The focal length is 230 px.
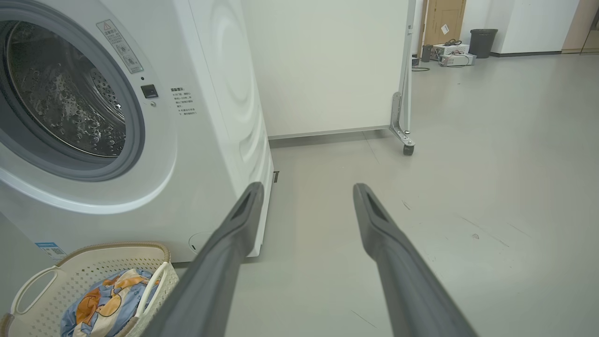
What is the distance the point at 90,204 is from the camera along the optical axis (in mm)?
460

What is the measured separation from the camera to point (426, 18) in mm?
2178

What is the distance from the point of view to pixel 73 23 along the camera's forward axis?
11.68 inches

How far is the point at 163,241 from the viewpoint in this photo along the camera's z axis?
0.497 meters

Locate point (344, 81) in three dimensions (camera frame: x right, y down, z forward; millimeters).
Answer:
(172, -313, 859)

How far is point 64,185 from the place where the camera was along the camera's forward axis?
1.447 ft

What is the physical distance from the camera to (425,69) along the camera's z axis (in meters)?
2.040

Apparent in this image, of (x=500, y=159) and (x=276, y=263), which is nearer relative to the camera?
(x=276, y=263)

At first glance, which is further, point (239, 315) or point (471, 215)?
point (471, 215)

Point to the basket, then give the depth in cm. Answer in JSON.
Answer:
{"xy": [84, 276], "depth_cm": 46.8}

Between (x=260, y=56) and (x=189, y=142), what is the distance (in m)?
0.548

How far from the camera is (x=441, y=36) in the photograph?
7.292 feet

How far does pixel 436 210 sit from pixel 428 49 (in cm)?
219.6

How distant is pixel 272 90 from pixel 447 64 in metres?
1.960

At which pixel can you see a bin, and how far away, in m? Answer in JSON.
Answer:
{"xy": [482, 42], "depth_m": 2.088}

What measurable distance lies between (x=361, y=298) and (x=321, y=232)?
188 millimetres

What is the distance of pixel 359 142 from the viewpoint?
1012mm

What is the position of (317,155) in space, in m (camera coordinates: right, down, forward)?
(0.078, -0.044, 0.950)
